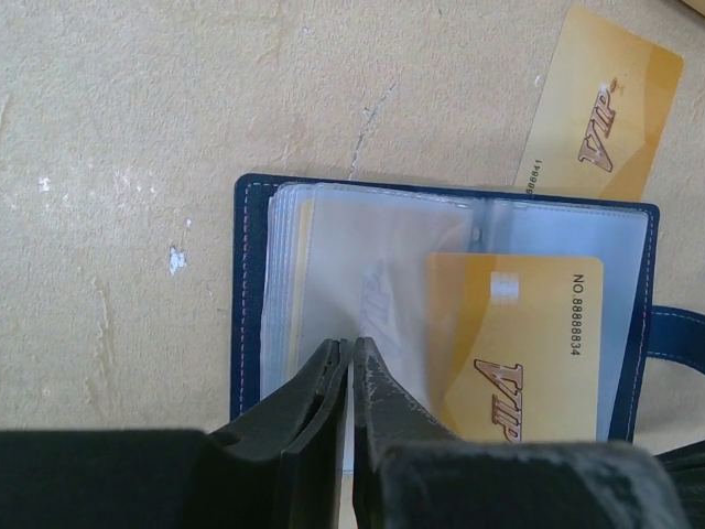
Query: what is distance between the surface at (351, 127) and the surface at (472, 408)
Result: 10.4 cm.
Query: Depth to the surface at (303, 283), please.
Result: 15.6 cm.
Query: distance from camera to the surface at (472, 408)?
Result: 16.1 cm.
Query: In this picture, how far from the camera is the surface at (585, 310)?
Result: 15.6 cm.
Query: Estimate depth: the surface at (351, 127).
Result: 15.8 cm.
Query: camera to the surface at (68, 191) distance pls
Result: 14.6 cm.
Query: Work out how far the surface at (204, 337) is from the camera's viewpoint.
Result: 15.8 cm.
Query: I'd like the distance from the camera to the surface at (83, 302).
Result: 15.1 cm.
